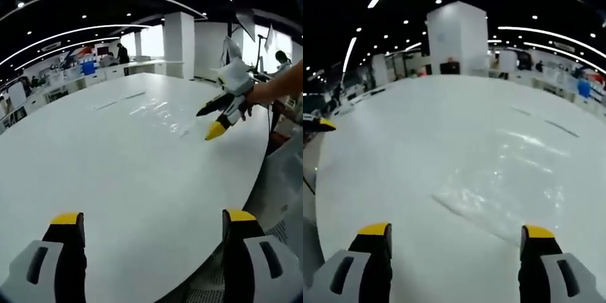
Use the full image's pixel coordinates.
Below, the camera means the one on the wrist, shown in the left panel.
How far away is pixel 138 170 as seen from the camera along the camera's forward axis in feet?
0.84

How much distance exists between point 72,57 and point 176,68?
4118 mm

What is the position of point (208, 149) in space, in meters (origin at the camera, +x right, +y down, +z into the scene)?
(0.132, -0.005, 0.290)

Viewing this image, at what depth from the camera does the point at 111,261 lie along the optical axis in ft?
0.43

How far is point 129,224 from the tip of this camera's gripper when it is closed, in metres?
0.08

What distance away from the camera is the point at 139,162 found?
270 millimetres

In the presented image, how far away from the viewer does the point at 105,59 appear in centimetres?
320.1

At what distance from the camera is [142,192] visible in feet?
0.72

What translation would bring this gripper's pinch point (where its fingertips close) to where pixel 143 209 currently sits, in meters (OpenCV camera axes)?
(-0.010, 0.039, 0.071)

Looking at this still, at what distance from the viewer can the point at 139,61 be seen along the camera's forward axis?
350.3 centimetres

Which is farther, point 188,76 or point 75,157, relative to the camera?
point 188,76

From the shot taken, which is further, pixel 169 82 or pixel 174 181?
pixel 169 82

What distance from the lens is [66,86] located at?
3.03 metres

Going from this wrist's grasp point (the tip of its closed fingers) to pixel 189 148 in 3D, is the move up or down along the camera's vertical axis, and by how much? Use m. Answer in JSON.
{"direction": "up", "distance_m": 0.059}

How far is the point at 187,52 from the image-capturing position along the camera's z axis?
11.415 feet

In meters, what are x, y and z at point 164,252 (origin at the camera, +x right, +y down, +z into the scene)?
(0.017, 0.135, 0.141)

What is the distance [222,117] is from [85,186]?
31.7 cm

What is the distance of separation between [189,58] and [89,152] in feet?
15.85

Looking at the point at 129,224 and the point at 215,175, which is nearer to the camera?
the point at 129,224

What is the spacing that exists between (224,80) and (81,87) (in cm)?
273.5

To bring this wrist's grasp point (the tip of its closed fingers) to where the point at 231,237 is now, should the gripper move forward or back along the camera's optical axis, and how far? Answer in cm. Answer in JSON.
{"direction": "back", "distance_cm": 6.4}

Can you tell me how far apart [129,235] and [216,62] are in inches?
196.04

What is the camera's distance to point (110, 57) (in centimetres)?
328.6

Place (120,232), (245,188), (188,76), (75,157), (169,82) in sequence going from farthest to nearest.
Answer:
(188,76)
(169,82)
(75,157)
(245,188)
(120,232)

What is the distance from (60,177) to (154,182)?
8.22 inches

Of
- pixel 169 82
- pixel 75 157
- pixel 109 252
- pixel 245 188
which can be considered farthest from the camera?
pixel 169 82

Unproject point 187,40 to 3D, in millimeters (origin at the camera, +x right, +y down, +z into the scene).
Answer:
(1220, -3726, 3218)
